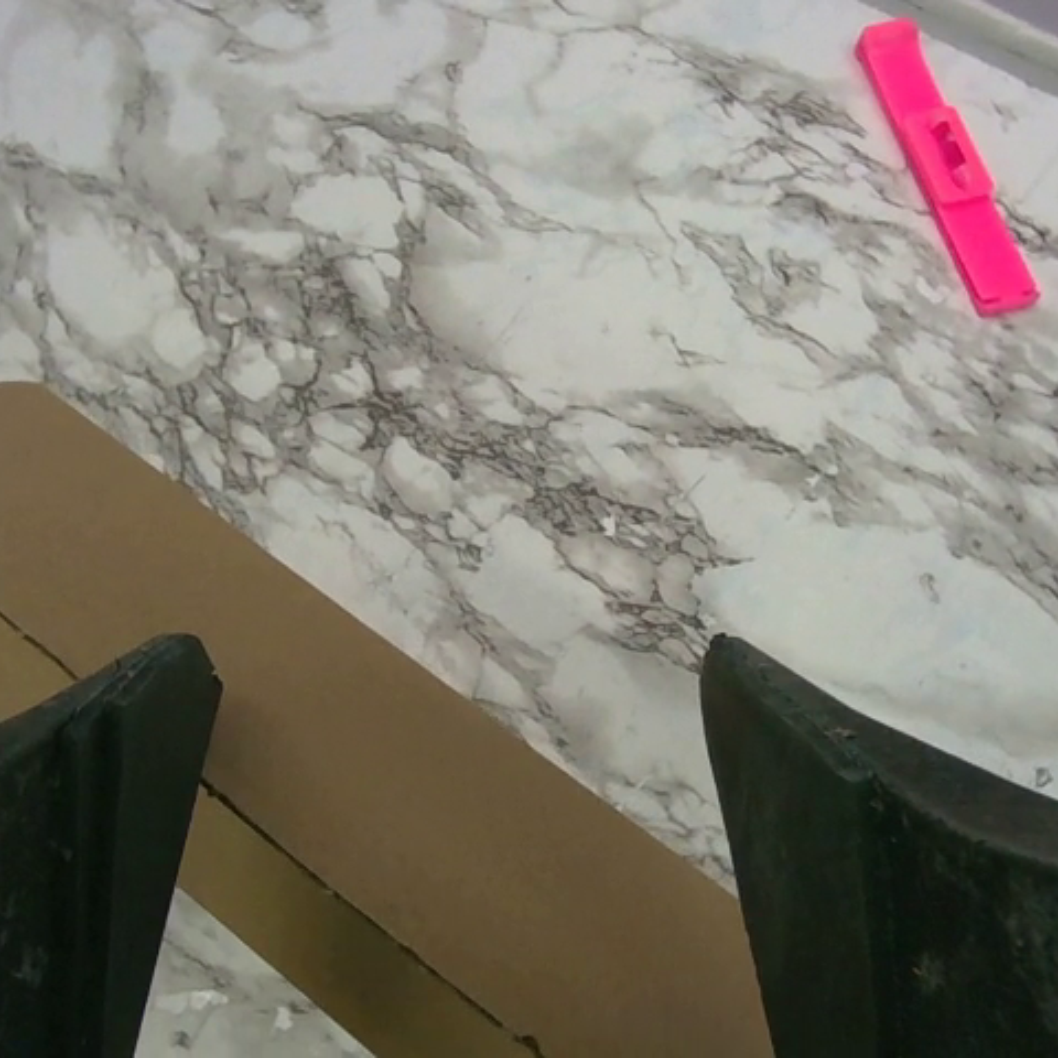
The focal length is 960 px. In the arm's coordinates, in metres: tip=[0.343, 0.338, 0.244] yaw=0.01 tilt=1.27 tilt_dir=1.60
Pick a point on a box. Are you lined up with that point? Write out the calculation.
Box: pixel (450, 893)
Going straight down, the gripper lands at: (474, 710)
Error right in the image ≈ -0.002 m
Error up in the image ≈ -0.034 m
Image right, in the arm's axes = (cos(yaw), sin(yaw)) = (cos(0.01), sin(0.01)) = (1.000, 0.010)
Image up, in the arm's axes = (-sin(yaw), cos(yaw)) = (-0.010, 1.000)
Move = error right × image right + error up × image up = -0.002 × (1.000, 0.010) + (-0.034) × (-0.010, 1.000) = (-0.002, -0.034) m
New position = tip + move = (0.343, 0.338) + (-0.002, -0.034) = (0.341, 0.304) m
Distance to move = √((-0.002)² + (-0.034)²) = 0.034 m
Lined up (within 0.02 m)? 0.034 ≥ 0.02, so no
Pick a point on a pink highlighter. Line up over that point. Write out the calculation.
Pink highlighter: pixel (931, 133)
Going straight down, the gripper lands at: (474, 710)
Error right in the image ≈ 0.196 m
Error up in the image ≈ 0.293 m
Image right, in the arm's axes = (cos(yaw), sin(yaw)) = (cos(0.01), sin(0.01)) = (1.000, 0.010)
Image up, in the arm's axes = (-sin(yaw), cos(yaw)) = (-0.010, 1.000)
Move = error right × image right + error up × image up = 0.196 × (1.000, 0.010) + 0.293 × (-0.010, 1.000) = (0.193, 0.295) m
New position = tip + move = (0.343, 0.338) + (0.193, 0.295) = (0.536, 0.633) m
Distance to move = √(0.193² + 0.295²) = 0.353 m
Lined up before moving (within 0.02 m)? 0.353 ≥ 0.02, so no
